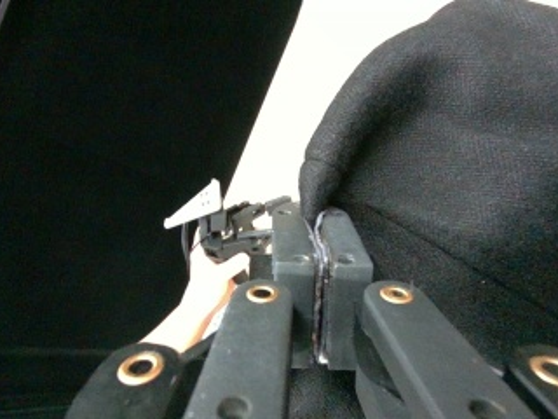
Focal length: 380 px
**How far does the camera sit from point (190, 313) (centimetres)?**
Roughly 52.2cm.

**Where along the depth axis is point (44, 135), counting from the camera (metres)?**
Roughly 1.070m.

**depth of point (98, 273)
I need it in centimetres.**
Roughly 131.3cm.

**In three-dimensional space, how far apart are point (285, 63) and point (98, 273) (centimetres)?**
Roughly 101.6cm.

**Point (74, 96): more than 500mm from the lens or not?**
Yes.

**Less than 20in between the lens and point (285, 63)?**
No.

